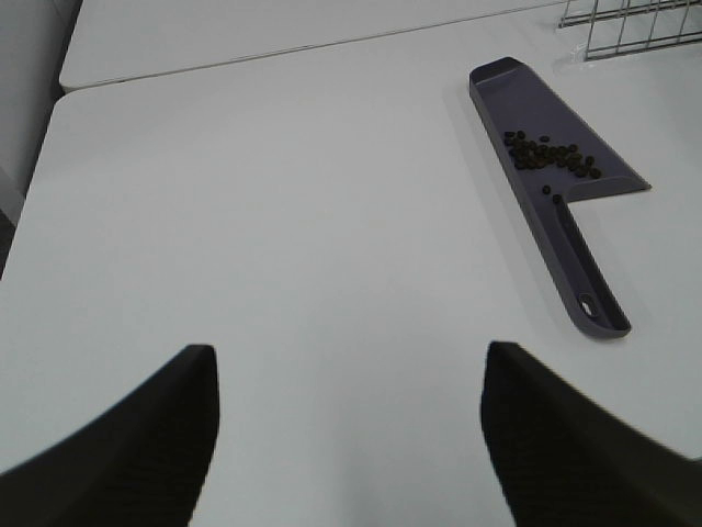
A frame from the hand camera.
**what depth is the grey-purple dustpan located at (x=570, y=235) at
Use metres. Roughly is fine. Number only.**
0.45

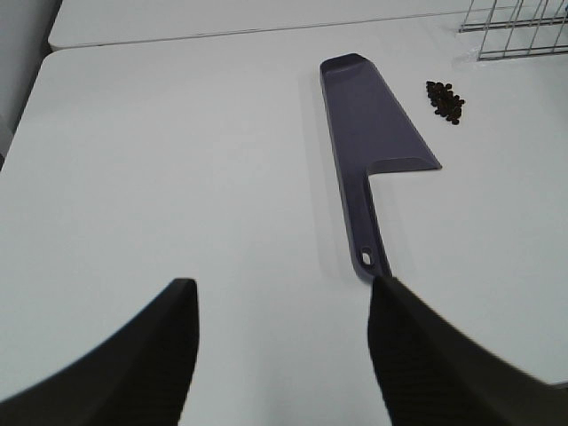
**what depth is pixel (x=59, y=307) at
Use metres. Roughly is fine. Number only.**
0.39

